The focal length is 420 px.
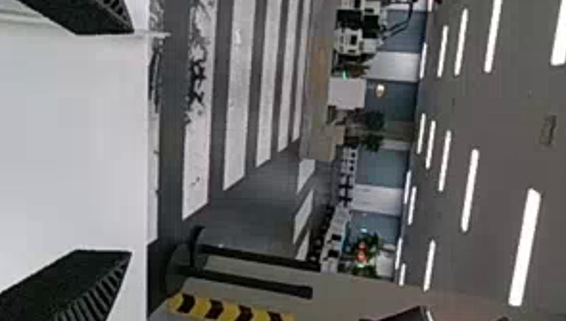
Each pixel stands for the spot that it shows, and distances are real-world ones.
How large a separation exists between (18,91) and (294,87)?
538.3 cm

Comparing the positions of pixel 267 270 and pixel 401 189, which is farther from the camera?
pixel 401 189

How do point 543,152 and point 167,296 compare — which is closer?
point 167,296

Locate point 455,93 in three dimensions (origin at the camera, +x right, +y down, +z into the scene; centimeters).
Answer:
(341.2, -133.4, 818.0)

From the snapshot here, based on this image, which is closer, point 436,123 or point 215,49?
point 215,49

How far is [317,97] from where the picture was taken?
719.2cm

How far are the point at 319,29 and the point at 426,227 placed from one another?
5371mm

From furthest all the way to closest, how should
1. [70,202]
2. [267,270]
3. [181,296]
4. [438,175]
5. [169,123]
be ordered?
[438,175] → [267,270] → [181,296] → [169,123] → [70,202]

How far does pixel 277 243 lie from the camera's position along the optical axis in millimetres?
5878

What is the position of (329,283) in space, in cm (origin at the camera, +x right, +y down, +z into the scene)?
(33.9, 90.5, 311.3)

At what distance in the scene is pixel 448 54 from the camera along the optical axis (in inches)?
369.57

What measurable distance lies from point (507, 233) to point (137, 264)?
470.3 centimetres

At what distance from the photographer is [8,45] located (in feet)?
1.42

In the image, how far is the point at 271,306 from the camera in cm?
277.8

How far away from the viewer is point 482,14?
21.844ft

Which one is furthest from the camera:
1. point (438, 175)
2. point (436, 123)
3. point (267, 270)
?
point (436, 123)

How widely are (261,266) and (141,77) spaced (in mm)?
2867

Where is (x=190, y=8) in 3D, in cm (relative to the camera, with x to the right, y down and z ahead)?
(-55.0, -90.6, 243.8)

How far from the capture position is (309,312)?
2.73 metres

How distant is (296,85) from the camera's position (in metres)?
5.82

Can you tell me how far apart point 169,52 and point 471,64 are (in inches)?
251.62

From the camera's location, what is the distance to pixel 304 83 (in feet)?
21.27

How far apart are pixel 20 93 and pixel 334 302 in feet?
8.80
